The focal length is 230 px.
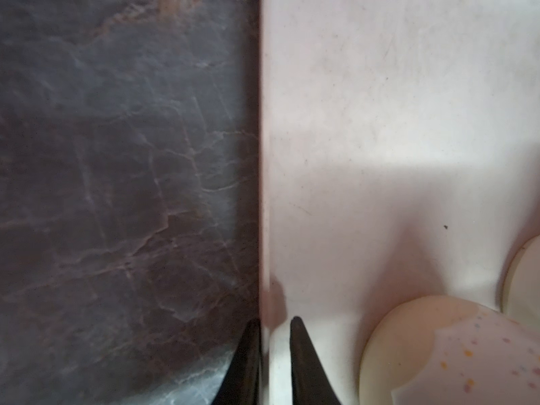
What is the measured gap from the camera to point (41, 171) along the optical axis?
0.076 meters

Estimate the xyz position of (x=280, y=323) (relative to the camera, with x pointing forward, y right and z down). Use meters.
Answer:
(0.105, 0.005, 0.052)

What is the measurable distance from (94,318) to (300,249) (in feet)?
0.269

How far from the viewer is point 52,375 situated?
0.083 meters

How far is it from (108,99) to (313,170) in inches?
3.05

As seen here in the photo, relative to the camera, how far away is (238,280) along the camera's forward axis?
0.100m

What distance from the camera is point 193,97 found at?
0.282ft

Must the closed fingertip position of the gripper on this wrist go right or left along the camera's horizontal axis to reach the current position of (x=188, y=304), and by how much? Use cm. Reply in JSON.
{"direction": "left", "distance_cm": 3.5}

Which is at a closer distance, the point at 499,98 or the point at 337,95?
the point at 337,95

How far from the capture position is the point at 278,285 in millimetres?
102

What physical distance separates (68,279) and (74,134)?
4.7 cm

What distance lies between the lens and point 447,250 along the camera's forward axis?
11.6 centimetres

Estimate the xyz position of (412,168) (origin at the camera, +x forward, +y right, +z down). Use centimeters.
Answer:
(10.3, 6.5, -1.5)

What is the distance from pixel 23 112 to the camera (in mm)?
73

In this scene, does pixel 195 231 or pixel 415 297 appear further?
pixel 415 297

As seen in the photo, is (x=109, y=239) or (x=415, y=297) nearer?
(x=109, y=239)

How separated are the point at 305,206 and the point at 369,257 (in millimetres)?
41

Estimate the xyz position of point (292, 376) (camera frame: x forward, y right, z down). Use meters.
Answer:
(0.083, 0.008, 0.059)

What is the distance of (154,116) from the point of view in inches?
3.27

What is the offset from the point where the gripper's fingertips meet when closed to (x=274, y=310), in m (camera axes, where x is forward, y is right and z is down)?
(0.009, 0.001, -0.005)

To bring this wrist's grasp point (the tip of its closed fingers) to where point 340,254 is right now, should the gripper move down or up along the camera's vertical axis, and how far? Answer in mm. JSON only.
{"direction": "up", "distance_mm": 28}

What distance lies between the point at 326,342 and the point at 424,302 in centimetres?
5.1

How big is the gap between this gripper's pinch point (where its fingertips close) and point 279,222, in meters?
0.042

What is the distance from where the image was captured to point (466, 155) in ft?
0.362

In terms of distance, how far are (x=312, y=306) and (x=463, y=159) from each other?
0.100 m
